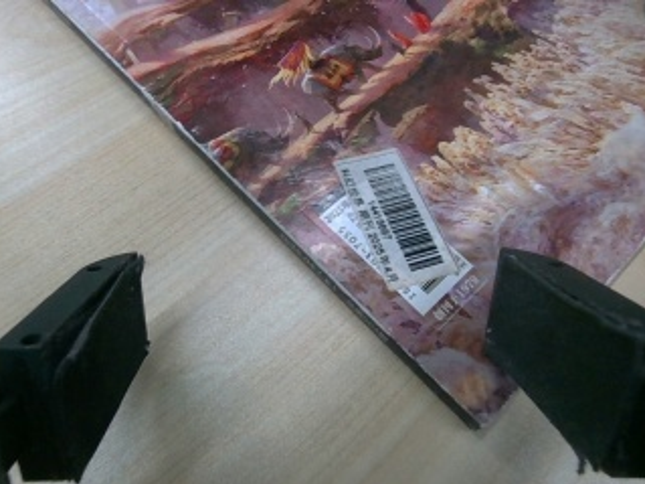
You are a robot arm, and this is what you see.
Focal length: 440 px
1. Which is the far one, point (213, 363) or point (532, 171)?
point (532, 171)
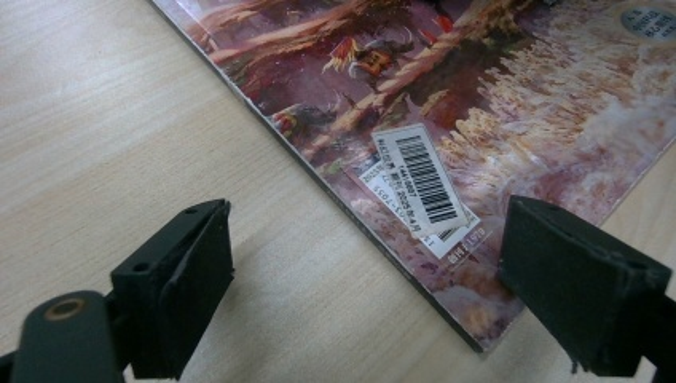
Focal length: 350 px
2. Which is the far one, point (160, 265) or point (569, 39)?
point (569, 39)
